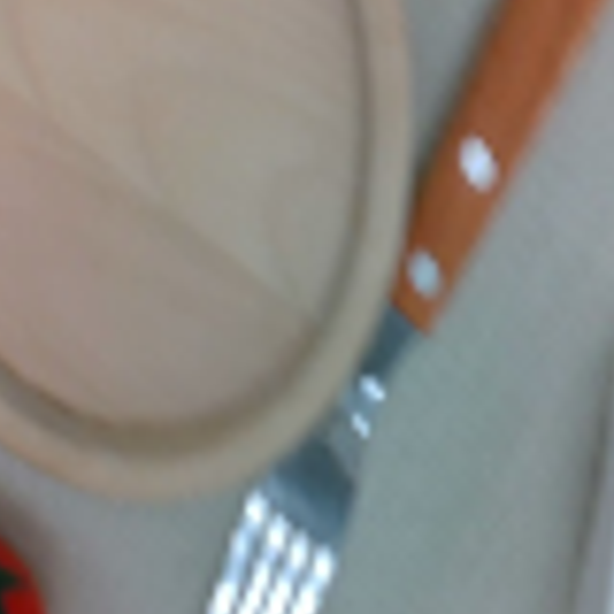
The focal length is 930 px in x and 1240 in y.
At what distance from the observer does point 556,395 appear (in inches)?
9.43

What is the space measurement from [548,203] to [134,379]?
0.11 m

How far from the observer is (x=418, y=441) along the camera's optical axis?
0.24 m

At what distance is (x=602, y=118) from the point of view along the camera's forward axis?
0.722 feet

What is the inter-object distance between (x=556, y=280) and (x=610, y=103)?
33 millimetres

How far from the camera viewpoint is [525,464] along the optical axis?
9.68 inches

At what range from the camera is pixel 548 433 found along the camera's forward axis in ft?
0.80

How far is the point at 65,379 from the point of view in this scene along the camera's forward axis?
23.5 cm

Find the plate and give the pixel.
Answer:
(118, 134)

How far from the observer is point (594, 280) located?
0.758 ft

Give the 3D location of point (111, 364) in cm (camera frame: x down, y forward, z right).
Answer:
(1.1, 23.5, -4.9)

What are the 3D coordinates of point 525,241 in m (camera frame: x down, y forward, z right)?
(-0.012, 0.228, 0.053)

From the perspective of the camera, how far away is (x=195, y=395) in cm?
23.5
